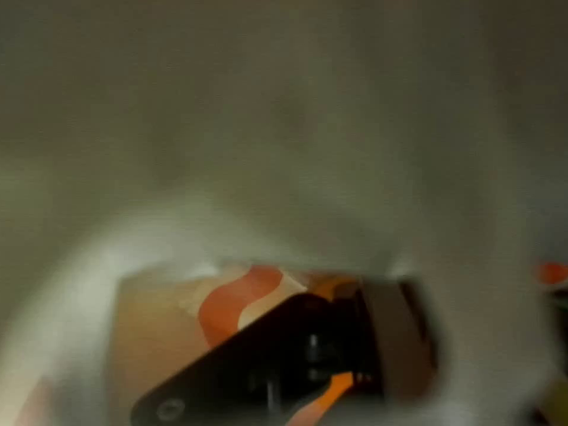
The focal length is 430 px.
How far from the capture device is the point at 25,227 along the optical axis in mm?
178

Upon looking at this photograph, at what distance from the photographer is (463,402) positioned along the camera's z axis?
8.1cm

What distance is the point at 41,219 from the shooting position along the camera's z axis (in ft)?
0.58

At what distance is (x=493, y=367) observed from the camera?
9.0 centimetres

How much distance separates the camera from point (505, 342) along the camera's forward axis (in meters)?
0.10

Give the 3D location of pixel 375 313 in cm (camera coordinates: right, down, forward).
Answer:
(2.4, 2.7, 11.4)

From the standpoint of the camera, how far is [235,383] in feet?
0.29

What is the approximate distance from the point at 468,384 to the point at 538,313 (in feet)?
0.13

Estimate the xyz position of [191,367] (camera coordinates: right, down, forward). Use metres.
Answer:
(-0.019, 0.033, 0.093)

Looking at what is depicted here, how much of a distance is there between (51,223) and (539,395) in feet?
0.57

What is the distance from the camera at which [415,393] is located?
0.250ft

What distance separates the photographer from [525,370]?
0.279ft

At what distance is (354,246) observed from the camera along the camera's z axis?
0.16m

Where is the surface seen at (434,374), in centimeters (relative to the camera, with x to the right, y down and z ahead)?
(3.0, 3.2, 8.5)
